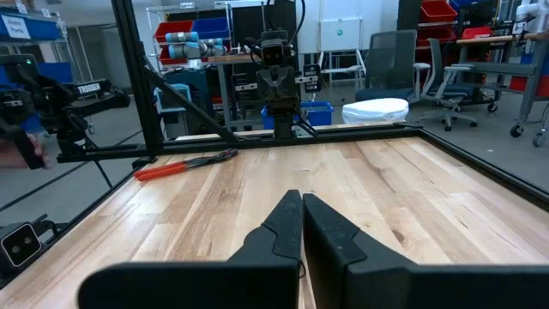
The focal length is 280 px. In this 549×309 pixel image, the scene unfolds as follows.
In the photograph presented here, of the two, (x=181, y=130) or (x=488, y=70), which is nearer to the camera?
(x=181, y=130)

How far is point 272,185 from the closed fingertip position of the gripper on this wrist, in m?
0.430

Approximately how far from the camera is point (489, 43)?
3317 mm

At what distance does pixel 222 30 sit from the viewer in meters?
4.192

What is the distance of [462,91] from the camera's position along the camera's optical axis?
325.3cm

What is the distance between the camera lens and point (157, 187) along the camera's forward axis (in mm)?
573

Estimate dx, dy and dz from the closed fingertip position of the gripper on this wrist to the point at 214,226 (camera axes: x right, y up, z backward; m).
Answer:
(-0.104, -0.088, -0.314)

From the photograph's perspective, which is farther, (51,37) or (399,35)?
(51,37)

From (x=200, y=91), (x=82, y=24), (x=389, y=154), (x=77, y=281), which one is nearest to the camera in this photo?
(x=77, y=281)

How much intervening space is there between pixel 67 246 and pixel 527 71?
3.814 metres

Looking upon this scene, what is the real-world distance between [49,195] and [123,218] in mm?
2549

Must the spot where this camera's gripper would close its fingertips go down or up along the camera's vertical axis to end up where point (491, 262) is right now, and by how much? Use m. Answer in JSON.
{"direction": "down", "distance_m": 0.102}

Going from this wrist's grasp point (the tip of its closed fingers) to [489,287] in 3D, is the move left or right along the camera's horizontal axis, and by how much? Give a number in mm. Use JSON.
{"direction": "right", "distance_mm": 17}

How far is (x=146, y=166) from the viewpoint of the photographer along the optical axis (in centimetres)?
69.0

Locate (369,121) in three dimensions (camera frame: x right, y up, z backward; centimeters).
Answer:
(60.2, 22.3, -178.7)

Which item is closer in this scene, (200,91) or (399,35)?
(200,91)

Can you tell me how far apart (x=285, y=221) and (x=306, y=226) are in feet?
0.045

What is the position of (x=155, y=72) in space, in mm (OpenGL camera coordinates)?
(-306, 212, -702)

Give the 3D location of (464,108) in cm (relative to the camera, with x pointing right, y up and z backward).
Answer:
(269.7, 67.8, -393.5)

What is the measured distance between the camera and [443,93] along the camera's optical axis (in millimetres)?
3245

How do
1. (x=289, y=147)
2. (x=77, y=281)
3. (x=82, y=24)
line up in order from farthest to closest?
(x=82, y=24), (x=289, y=147), (x=77, y=281)

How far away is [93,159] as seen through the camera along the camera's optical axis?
2.537 ft

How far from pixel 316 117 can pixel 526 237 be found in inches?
72.82

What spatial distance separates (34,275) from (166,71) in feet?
7.761

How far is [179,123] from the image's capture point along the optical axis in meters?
2.730

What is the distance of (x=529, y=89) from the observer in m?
2.763

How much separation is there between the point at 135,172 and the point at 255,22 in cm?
423.2
